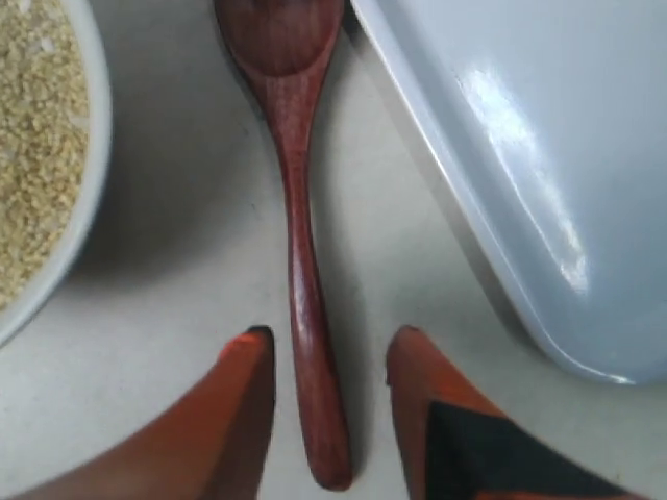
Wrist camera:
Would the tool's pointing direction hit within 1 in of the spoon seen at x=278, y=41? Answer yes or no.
No.

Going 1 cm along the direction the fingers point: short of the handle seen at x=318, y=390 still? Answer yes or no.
Yes.

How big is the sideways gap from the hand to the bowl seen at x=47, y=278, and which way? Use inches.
2.5 in to the left.

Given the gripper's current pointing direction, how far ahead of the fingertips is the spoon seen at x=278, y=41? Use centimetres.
Approx. 6.3 cm.

